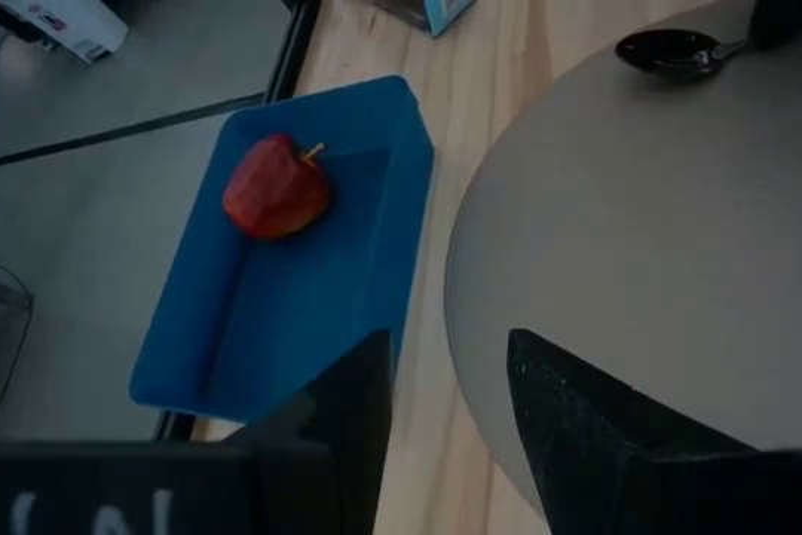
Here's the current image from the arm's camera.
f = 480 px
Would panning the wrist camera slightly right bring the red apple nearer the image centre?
No
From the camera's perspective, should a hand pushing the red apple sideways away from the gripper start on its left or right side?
Right
